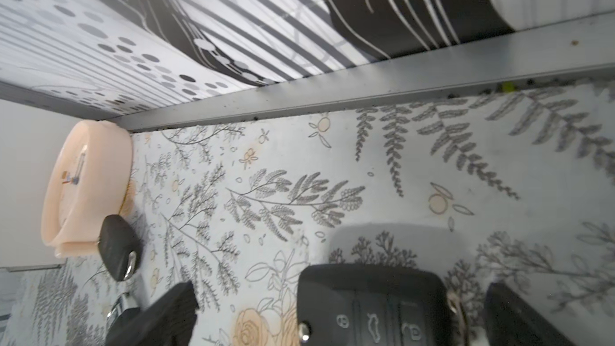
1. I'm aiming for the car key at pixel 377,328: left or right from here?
right
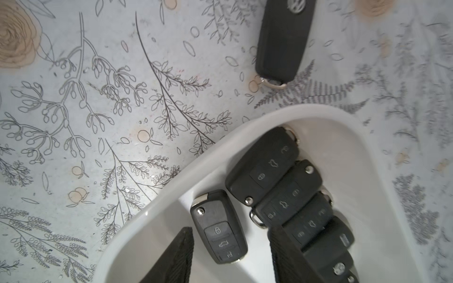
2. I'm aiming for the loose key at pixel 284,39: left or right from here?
right
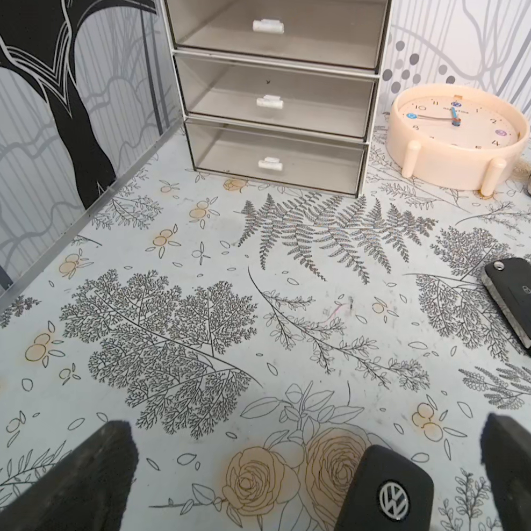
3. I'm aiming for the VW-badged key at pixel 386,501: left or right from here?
right
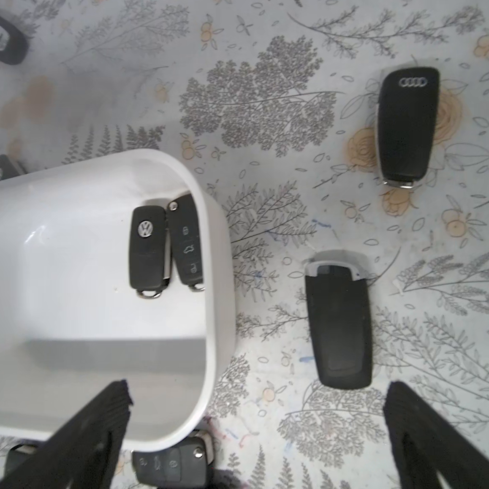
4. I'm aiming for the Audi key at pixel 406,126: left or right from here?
right
